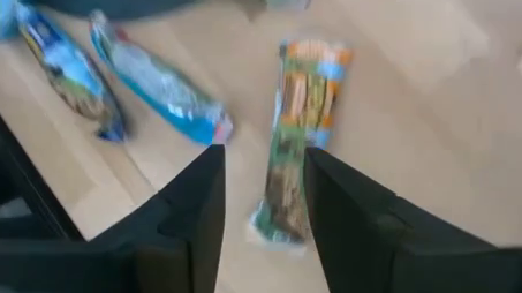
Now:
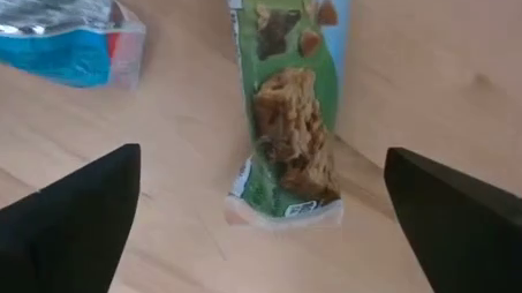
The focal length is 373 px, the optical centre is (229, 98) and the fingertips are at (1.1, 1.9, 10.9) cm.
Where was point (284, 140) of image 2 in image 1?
[279, 195]
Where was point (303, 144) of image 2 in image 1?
[288, 201]
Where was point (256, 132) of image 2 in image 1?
[267, 188]
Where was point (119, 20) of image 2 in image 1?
[222, 119]
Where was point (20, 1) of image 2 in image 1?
[185, 100]
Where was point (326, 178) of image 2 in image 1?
[297, 225]
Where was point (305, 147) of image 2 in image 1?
[289, 203]
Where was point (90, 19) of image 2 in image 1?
[210, 115]
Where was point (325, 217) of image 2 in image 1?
[293, 250]
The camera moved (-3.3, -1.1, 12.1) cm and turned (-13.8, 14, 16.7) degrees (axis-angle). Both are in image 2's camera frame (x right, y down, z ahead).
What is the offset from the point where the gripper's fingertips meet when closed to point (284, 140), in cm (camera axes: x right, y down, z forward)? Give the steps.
In image 1: (279, 195)
Lens distortion: small
Without the rotation = (279, 195) rotated by (13.8, -14, -16.7) degrees = (200, 99)
Shift in x = 200 - 284 = -84 px
Pixels from centre = 200 - 229 = -29 px
Depth = (focal length * move right - pixels from centre * move ahead) / shift = (373 * (-3.3) - (-29) * 12.1) / (-84) = (-1230.9 - (-350.9)) / (-84) = -880 / (-84) = 10.5 cm
Right of the camera = (x - centre x) * depth / focal length = (284 - 229) * 10.5 / 373 = 1.5 cm
Down from the camera = (y - centre y) * depth / focal length = (140 - 98) * 10.5 / 373 = 1.2 cm
Offset = (right, down, depth) - fingertips = (1.5, 1.2, 10.5) - (1.1, 1.9, 10.9) = (0.4, -0.7, -0.4) cm
Between the fingers? yes
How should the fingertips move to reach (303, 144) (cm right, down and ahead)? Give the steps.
In image 1: (288, 201)
Lens distortion: small
Without the rotation = (288, 201) rotated by (13.8, -14, -16.7) degrees = (210, 101)
Shift in x = 210 - 303 = -93 px
Pixels from centre = 210 - 229 = -19 px
Depth = (focal length * move right - pixels from centre * move ahead) / shift = (373 * (-3.3) - (-19) * 12.1) / (-93) = (-1230.9 - (-229.9)) / (-93) = -1001 / (-93) = 10.8 cm
Right of the camera = (x - centre x) * depth / focal length = (303 - 229) * 10.8 / 373 = 2.1 cm
Down from the camera = (y - centre y) * depth / focal length = (144 - 98) * 10.8 / 373 = 1.3 cm
Offset = (right, down, depth) - fingertips = (2.1, 1.3, 10.8) - (1.1, 1.9, 10.9) = (1.0, -0.6, -0.1) cm
Between the fingers? yes
